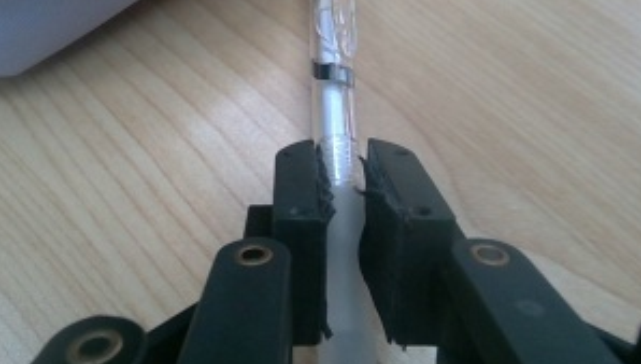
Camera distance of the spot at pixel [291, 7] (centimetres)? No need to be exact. Close to 15 cm.
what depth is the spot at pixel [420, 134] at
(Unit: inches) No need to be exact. Depth: 5 in.
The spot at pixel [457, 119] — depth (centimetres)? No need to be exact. About 13 cm from the camera.
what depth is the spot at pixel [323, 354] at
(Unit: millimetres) 85 mm or so.
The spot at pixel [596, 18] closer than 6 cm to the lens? no
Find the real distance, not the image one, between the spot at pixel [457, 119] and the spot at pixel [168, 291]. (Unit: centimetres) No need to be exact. Just about 9 cm.
